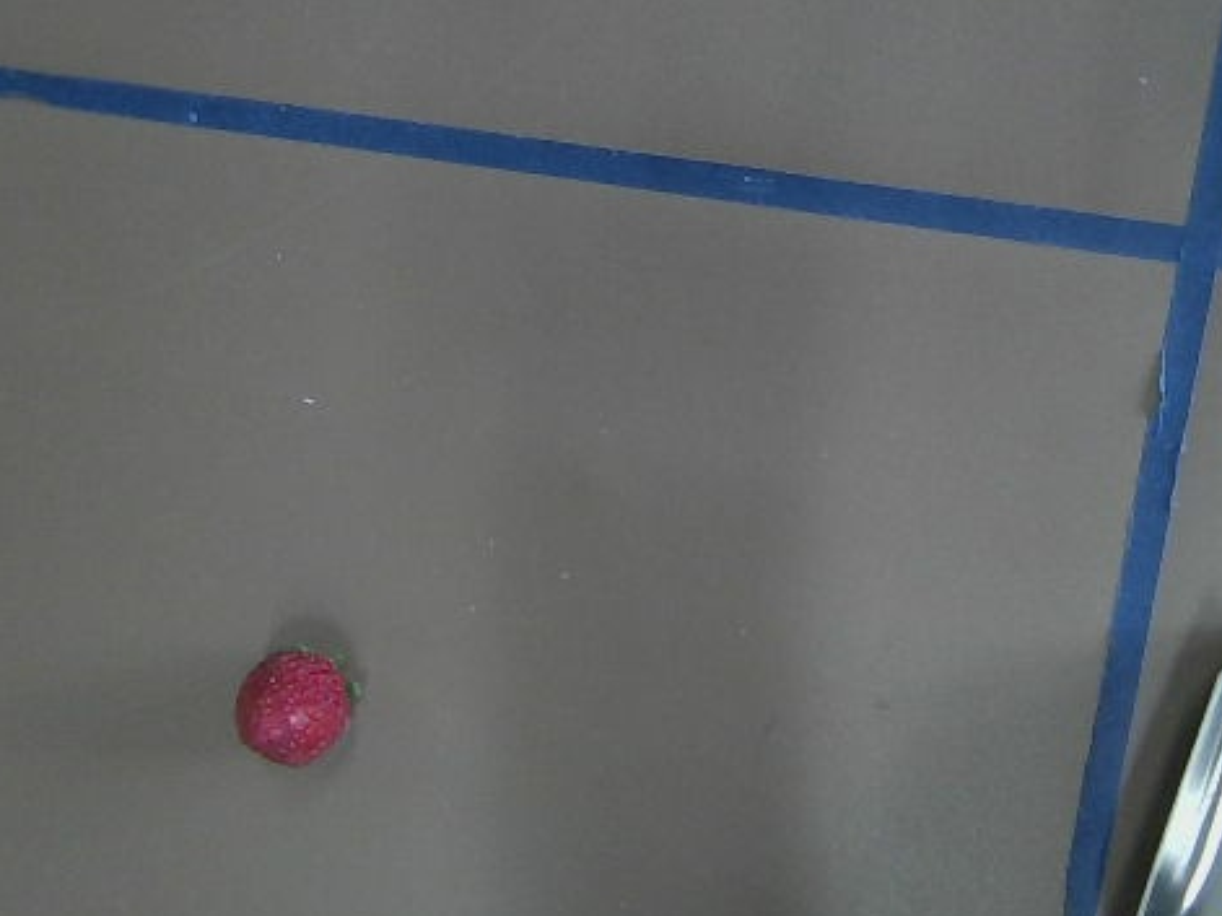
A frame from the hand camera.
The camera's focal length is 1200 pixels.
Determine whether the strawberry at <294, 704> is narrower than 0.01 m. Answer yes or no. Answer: no
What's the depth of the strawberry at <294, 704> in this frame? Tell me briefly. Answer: Roughly 0.334 m.
